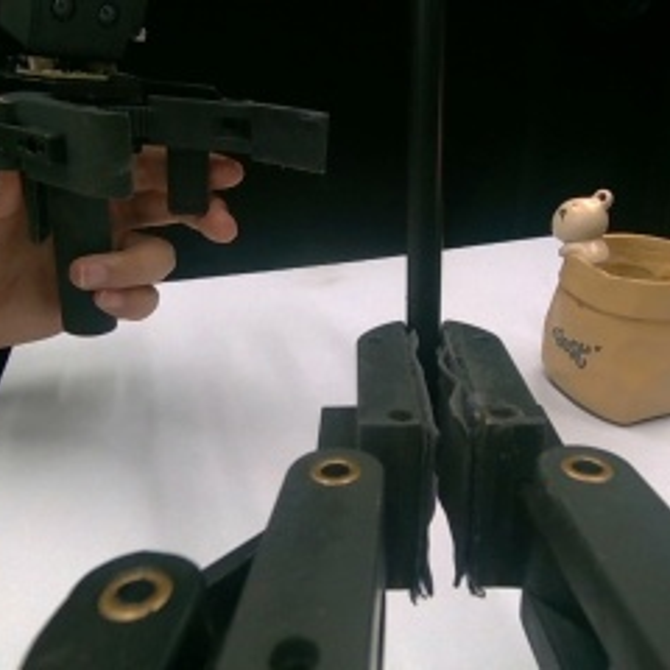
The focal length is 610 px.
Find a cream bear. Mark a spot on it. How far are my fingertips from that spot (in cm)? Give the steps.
Where the fingertips would meet: at (418, 370), depth ≈ 11.2 cm
Cream bear: at (582, 213), depth ≈ 29.9 cm
Forward = object depth - fingertip depth = 29.9 - 11.2 = 18.7 cm
Right of the fingertips ≈ 9.6 cm
Down from the fingertips ≈ -6.6 cm
Total distance = sqrt(forward^2 + right^2 + down^2) = sqrt(18.7^2 + 9.6^2 + (-6.6)^2) = 22.0 cm
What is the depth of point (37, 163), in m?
0.17
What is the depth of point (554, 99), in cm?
115.2
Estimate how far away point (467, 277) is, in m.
0.50
